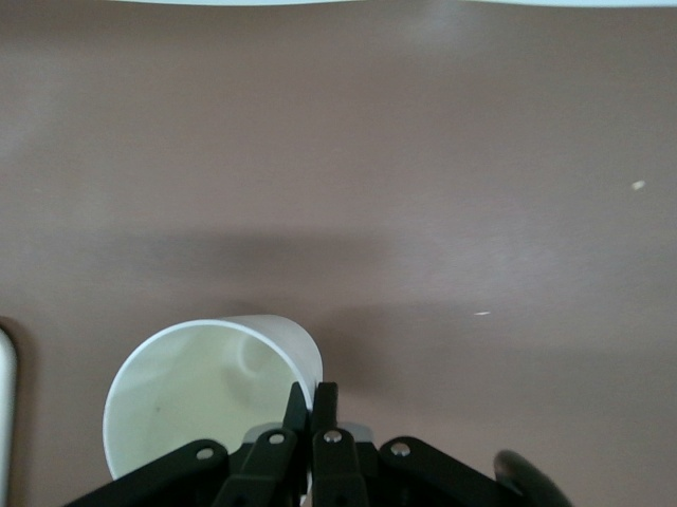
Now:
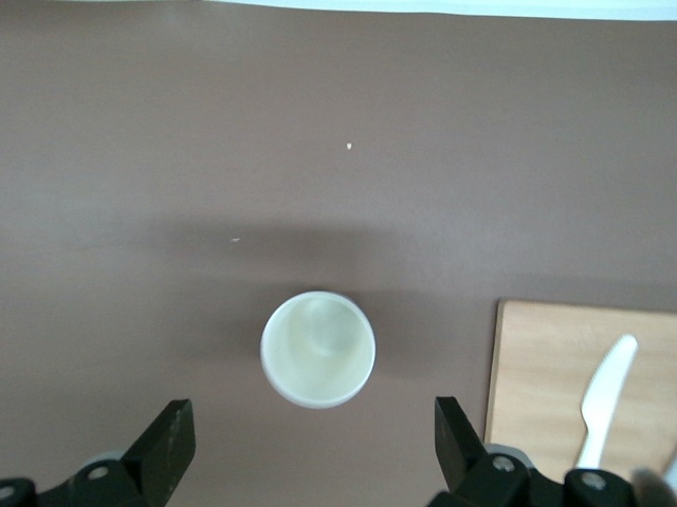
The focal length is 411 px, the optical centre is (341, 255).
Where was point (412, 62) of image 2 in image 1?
out of view
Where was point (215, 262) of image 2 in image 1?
[449, 345]
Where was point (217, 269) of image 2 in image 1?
[452, 355]
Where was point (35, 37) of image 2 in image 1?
[199, 54]
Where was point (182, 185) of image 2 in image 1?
[401, 242]
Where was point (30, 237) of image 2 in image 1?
[187, 313]
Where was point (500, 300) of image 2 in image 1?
out of view
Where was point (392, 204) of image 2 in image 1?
out of view
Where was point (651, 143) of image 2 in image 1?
out of view
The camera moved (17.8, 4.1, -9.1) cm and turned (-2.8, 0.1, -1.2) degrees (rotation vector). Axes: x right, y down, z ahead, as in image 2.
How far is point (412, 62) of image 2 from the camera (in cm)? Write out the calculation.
In image 1: out of view, so can't triangulate
Depth ≈ 34.0 cm
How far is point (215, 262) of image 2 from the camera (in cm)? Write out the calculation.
In image 1: (449, 345)
Lens distortion: small
Without the rotation = (449, 345) rotated by (2.8, -0.1, 1.2) degrees = (446, 326)
Shift in x = 446 - 215 = 231 px
Pixels from centre = 446 - 341 = 105 px
Depth = (focal length * move right - pixels from centre * move ahead) / shift = (411 * 17.8 - 105 * (-9.1)) / 231 = (7315.8 - (-955.5)) / 231 = 8271.3 / 231 = 35.8 cm
